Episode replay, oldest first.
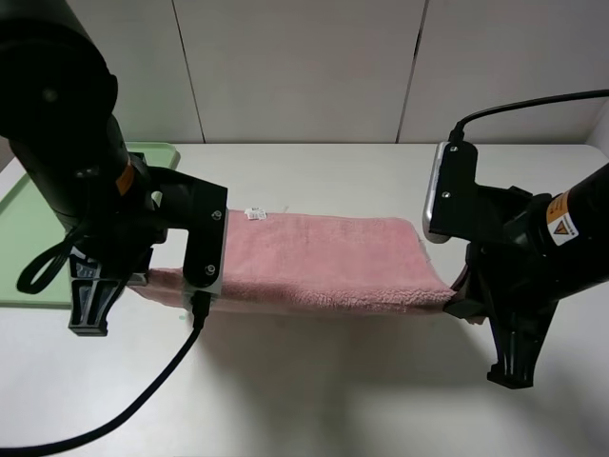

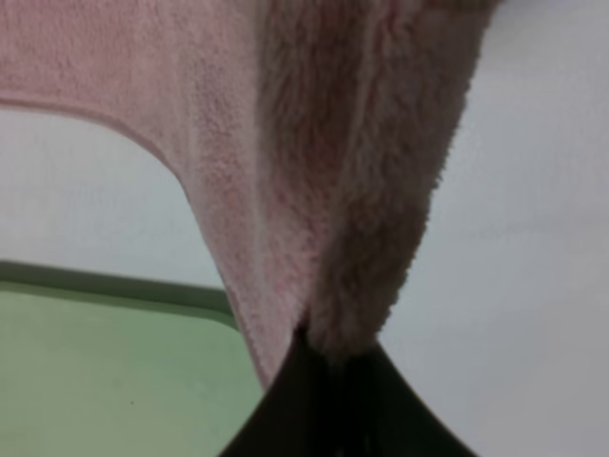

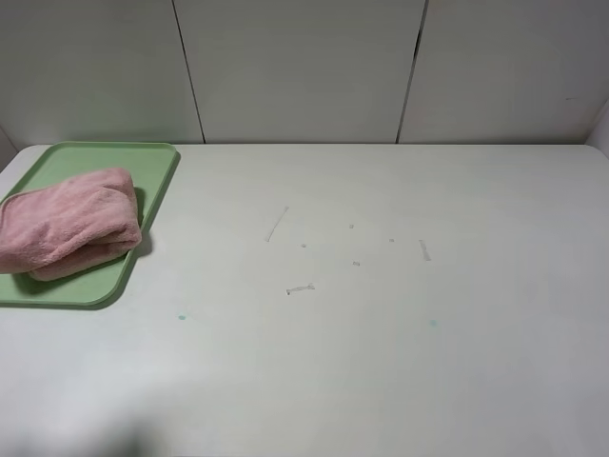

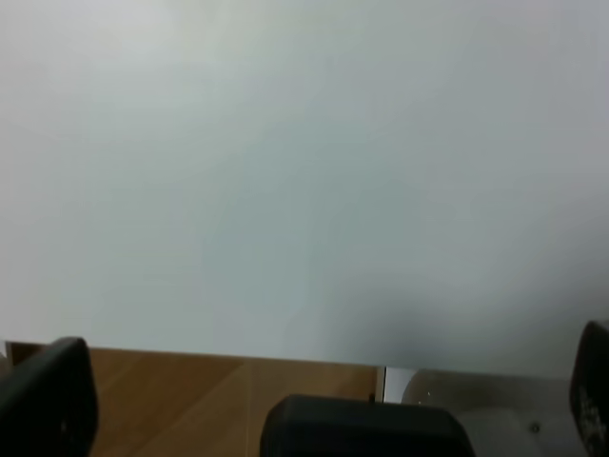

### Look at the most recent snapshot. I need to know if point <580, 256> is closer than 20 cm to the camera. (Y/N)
N

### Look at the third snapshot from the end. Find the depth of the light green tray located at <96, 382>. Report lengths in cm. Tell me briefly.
35.2 cm or so.

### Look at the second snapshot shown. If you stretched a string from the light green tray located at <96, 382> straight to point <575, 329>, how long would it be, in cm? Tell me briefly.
Approximately 27.0 cm.

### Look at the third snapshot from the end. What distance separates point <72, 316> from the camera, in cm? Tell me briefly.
Roughly 32.4 cm from the viewpoint.

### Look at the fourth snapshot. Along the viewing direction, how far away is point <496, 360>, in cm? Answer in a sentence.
I'd say 31.6 cm.

